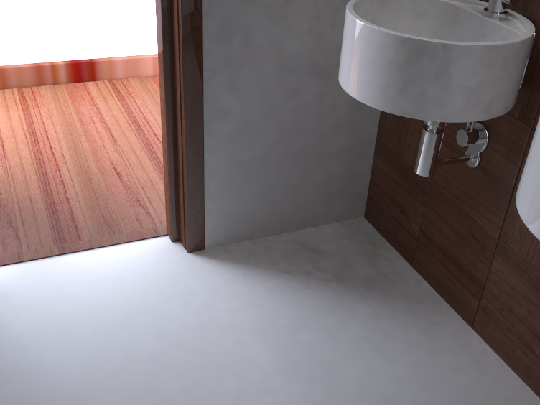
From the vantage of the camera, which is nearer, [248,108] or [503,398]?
[503,398]

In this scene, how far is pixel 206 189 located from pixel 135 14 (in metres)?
1.59

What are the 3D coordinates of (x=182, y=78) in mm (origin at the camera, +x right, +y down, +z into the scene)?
(-239, -339, 1771)

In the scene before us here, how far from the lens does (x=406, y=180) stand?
2.02 m

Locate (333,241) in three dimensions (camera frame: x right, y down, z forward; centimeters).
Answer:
(22, 13, 217)

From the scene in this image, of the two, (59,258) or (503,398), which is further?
(59,258)

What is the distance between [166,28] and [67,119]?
4.22 ft

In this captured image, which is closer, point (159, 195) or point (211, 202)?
point (211, 202)

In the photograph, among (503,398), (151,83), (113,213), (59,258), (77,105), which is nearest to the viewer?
(503,398)

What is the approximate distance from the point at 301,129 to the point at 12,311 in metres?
1.01

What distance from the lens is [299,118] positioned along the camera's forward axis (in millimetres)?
1987

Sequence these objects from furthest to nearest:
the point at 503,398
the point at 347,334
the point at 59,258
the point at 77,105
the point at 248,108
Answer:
the point at 77,105, the point at 59,258, the point at 248,108, the point at 347,334, the point at 503,398

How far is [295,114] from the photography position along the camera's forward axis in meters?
1.97

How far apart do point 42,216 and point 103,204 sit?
0.21 m

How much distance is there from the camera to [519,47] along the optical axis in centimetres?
131

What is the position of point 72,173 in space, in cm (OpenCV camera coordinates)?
(-76, -11, 247)

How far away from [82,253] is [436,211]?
1118 millimetres

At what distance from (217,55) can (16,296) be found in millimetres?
900

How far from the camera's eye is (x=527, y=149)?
1.52m

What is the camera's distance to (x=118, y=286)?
6.29ft

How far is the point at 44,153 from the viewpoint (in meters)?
2.60

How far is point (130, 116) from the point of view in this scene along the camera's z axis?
2944mm

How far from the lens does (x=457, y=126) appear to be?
174 centimetres
